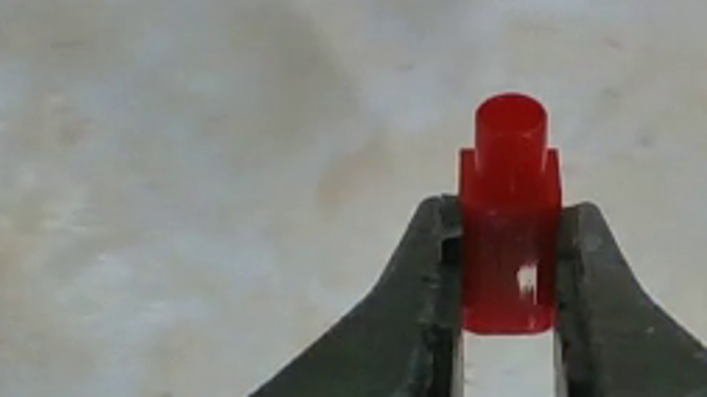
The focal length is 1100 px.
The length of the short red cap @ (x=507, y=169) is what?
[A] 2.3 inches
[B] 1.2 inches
[B] 1.2 inches
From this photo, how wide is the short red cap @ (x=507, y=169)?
0.5 inches
